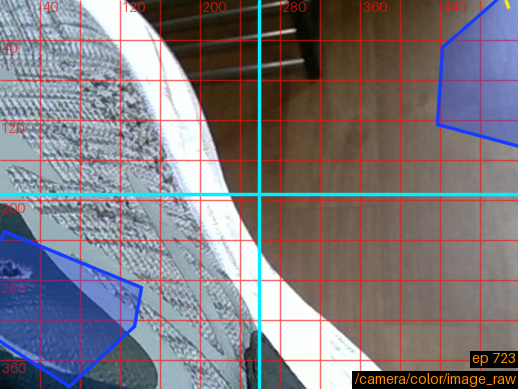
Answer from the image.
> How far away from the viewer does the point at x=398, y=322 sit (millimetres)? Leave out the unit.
602
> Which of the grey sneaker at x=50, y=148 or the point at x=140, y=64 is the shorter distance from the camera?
grey sneaker at x=50, y=148
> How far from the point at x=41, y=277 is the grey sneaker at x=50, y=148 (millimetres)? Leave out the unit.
37
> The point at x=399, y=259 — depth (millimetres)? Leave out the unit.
638
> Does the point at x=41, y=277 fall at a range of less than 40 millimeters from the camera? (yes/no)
No.
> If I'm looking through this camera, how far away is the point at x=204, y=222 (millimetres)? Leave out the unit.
119
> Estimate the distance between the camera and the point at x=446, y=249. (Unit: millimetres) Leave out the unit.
634
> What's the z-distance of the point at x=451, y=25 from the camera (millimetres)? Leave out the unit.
802
